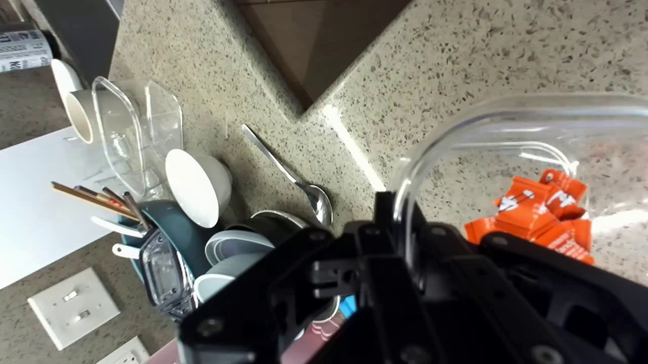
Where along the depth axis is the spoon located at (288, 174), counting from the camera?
Roughly 47.3 cm.
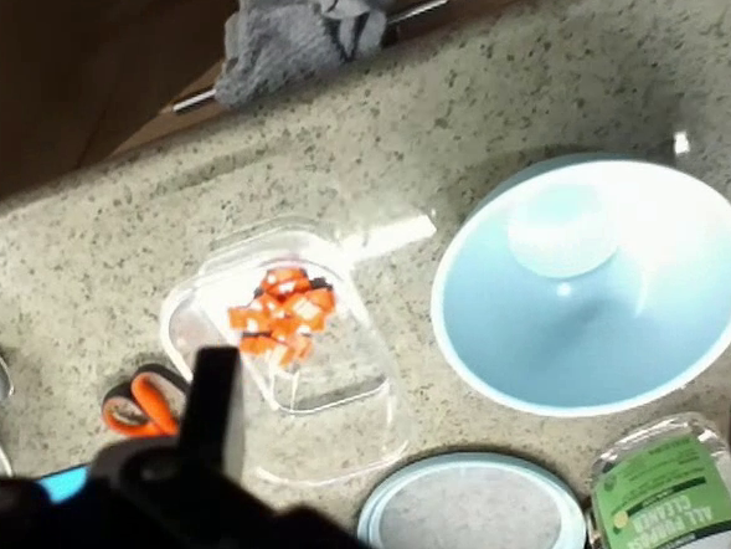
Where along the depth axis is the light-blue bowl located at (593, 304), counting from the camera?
Roughly 60.6 cm.
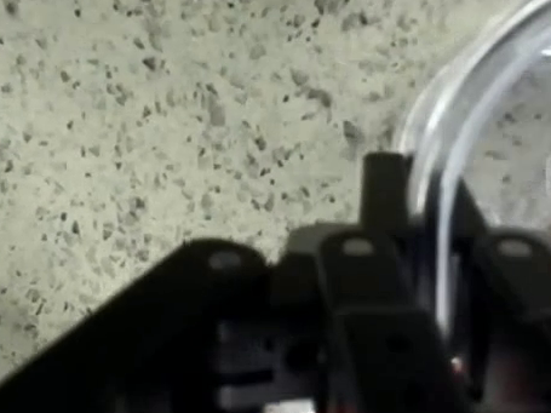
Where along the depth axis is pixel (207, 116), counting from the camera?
Roughly 24.3 cm.
